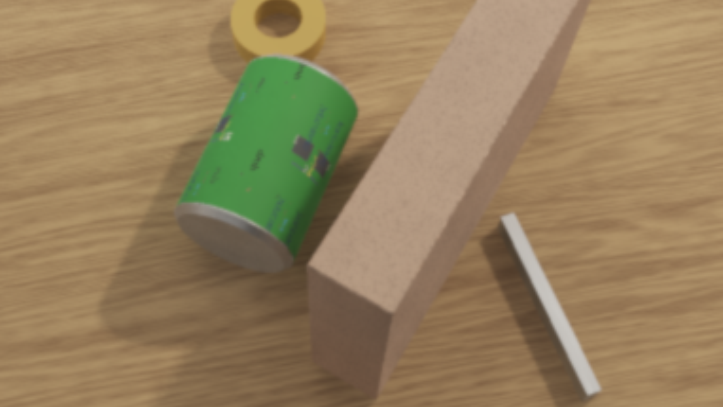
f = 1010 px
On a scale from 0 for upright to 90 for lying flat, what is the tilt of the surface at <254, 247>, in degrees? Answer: 1
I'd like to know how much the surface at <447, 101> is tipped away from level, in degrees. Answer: 0
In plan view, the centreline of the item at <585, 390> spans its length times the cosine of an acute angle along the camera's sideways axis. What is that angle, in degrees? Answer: 69
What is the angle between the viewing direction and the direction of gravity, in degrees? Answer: 23
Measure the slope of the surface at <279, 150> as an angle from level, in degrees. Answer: 17
